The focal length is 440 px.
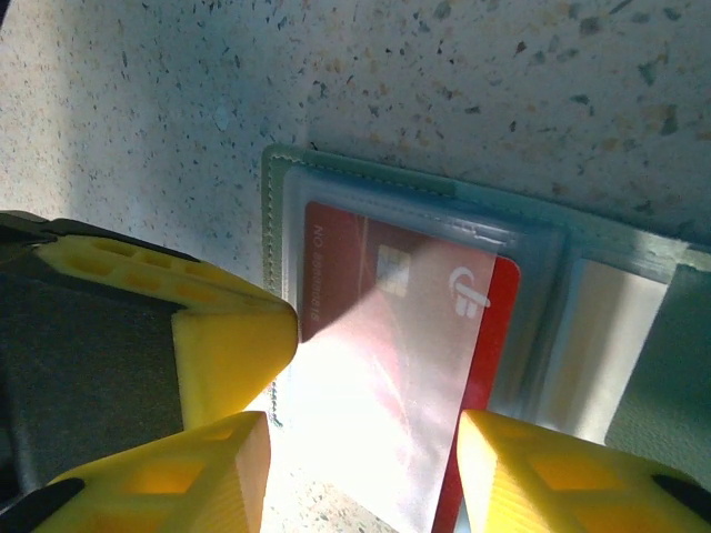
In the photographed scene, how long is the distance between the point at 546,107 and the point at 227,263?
0.403ft

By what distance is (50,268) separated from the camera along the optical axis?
0.09m

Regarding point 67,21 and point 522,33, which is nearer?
point 522,33

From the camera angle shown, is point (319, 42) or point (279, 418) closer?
point (319, 42)

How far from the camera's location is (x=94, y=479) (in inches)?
2.50

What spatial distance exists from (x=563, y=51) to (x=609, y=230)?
0.03 m

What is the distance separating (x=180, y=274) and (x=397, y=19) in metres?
0.08

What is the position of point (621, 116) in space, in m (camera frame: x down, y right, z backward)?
(-0.027, 0.046, -0.074)

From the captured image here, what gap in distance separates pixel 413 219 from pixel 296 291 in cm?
4.7

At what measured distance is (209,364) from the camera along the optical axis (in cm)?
9.5

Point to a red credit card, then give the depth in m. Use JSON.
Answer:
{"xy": [356, 255], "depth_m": 0.106}

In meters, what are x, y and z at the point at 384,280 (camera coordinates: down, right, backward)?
(0.002, 0.007, -0.103)

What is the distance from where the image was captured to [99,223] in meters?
0.23

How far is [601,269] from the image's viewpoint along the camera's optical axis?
0.08 meters

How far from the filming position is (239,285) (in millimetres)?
122

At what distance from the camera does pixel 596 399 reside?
0.09 metres

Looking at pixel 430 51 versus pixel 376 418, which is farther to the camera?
pixel 376 418

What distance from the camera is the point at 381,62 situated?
10.1cm
